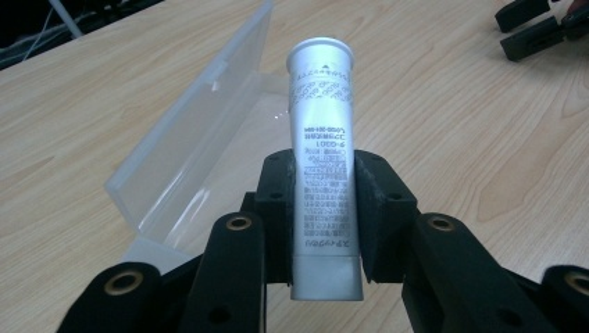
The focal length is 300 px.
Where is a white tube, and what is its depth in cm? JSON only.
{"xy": [320, 64], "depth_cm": 11.9}
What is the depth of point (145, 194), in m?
0.16
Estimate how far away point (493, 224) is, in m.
0.19
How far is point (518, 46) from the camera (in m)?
0.27
